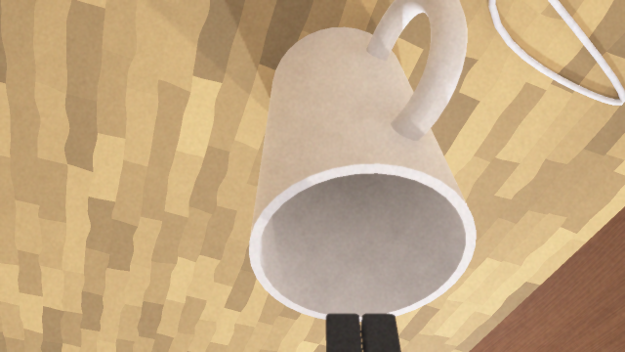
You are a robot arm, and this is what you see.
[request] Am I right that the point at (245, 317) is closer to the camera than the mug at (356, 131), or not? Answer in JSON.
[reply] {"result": false}
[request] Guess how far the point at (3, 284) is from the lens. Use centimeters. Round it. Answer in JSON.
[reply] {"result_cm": 30}
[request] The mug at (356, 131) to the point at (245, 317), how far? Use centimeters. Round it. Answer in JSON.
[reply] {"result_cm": 26}
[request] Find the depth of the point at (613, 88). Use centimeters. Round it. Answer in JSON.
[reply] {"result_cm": 22}
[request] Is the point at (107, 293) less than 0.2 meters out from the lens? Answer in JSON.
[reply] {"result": false}
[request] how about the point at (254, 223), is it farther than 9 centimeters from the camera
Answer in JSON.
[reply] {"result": true}
